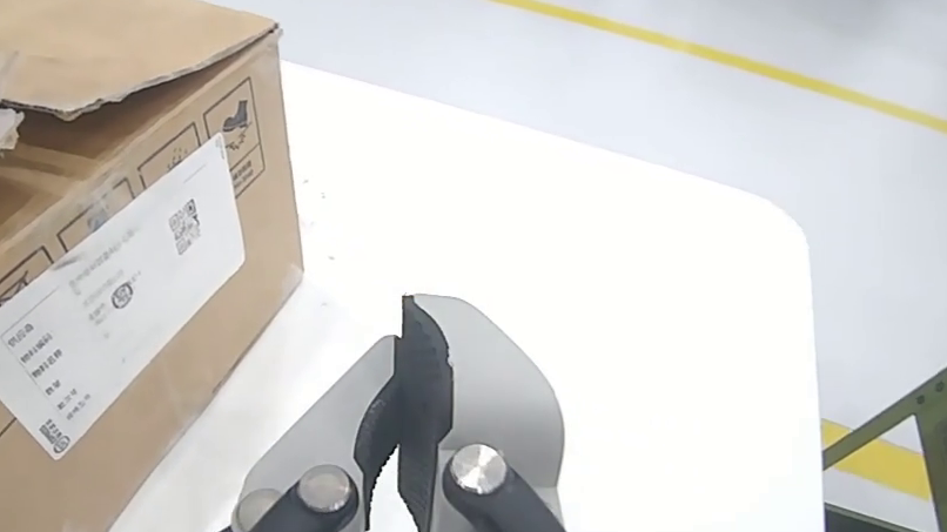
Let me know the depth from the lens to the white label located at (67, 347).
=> approximately 202 millimetres
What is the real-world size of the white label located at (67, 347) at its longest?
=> approximately 126 millimetres
